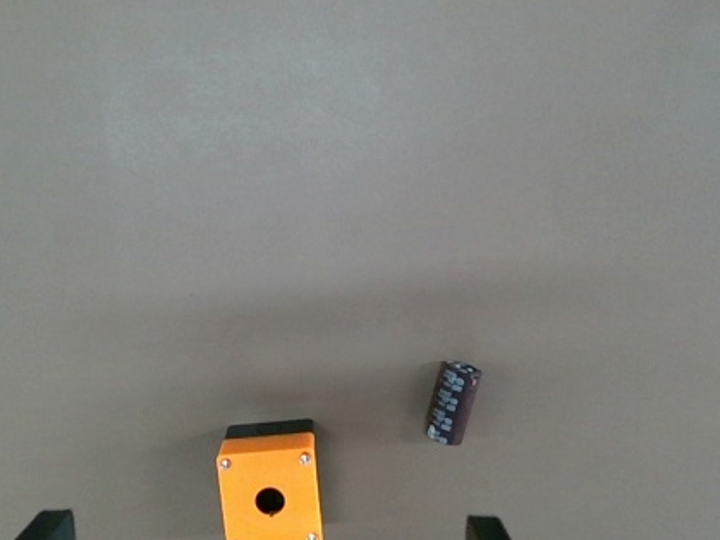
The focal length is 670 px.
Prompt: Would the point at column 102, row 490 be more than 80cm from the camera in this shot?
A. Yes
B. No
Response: B

